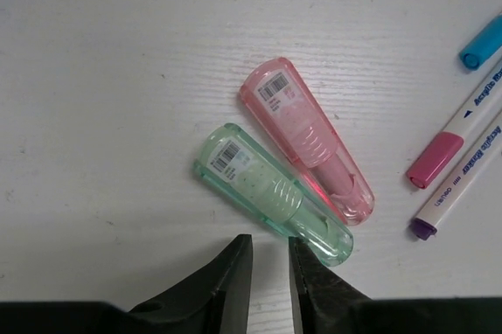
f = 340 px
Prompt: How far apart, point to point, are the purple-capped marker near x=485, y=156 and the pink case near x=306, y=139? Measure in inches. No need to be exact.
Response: 4 in

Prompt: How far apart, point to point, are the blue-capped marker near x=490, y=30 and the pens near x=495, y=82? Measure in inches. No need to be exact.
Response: 1 in

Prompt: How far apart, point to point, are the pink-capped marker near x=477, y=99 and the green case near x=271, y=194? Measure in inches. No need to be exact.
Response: 5 in

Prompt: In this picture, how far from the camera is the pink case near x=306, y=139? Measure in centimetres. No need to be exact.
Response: 15 cm

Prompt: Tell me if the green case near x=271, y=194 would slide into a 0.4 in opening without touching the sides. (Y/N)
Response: N

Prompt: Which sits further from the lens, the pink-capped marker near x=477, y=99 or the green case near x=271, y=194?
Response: the pink-capped marker

